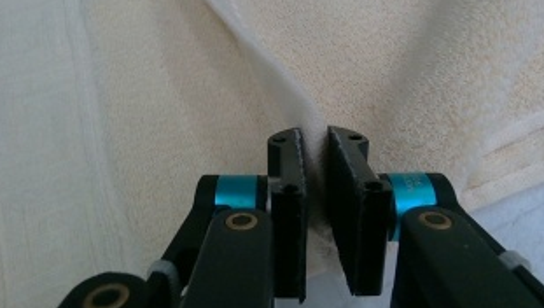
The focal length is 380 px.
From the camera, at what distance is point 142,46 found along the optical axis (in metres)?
0.16

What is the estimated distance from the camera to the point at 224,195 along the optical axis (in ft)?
0.28

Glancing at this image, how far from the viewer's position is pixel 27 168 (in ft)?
0.44

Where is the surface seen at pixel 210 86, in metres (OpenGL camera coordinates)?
(-0.023, 0.025, -0.143)

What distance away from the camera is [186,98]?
5.72 inches

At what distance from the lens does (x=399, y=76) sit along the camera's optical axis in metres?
0.14

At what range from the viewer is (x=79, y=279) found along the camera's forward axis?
0.387ft

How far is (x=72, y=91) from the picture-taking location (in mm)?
147

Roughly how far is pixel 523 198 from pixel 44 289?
153mm

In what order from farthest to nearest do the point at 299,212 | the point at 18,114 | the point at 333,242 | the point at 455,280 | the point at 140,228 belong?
the point at 18,114 > the point at 140,228 > the point at 333,242 > the point at 299,212 > the point at 455,280

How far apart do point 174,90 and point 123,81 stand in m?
0.02

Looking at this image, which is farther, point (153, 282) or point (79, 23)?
point (79, 23)

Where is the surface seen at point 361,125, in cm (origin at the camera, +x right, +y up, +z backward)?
(3.1, 1.0, -13.2)

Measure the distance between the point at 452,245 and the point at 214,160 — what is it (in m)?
0.08

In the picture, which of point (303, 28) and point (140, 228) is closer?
point (140, 228)

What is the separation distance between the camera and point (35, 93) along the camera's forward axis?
0.484 ft

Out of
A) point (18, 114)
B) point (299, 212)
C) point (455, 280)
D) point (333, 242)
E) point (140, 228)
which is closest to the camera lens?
point (455, 280)

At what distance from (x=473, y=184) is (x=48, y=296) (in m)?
0.13

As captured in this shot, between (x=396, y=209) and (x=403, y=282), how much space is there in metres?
0.01

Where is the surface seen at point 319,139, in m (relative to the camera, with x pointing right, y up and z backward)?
(0.014, 0.004, -0.114)

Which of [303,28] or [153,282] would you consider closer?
[153,282]

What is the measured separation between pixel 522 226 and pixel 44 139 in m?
0.17

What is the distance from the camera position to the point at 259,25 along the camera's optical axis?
0.16 m
